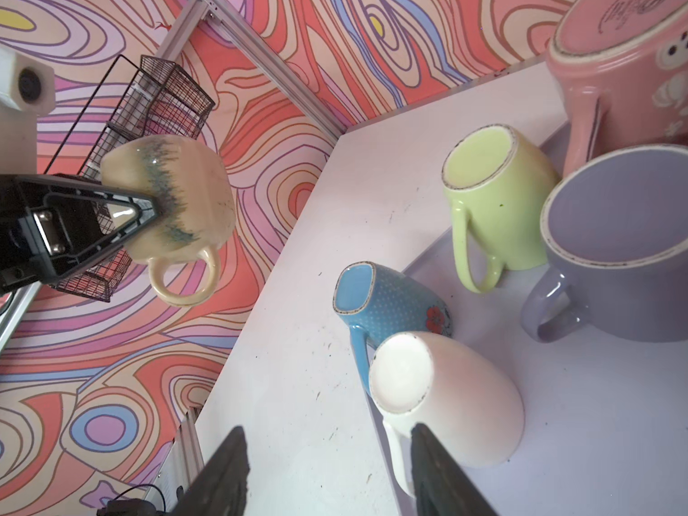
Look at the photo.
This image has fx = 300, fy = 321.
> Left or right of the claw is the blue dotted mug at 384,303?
right
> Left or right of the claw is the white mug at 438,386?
right
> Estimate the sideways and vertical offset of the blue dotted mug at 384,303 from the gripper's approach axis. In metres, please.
right: 0.055 metres, down: 0.056 metres
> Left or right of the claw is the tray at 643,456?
right
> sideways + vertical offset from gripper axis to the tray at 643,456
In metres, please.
right: 0.189 metres, down: 0.084 metres
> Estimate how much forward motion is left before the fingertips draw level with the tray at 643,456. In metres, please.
0.048 metres
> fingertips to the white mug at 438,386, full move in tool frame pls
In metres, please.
right: 0.072 metres, down: 0.057 metres, forward: 0.072 metres
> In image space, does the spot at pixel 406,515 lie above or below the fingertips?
below
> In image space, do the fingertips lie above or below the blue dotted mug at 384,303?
below
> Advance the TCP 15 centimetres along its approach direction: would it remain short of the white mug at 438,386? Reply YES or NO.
NO
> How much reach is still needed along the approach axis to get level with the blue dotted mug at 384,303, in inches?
6.2 inches
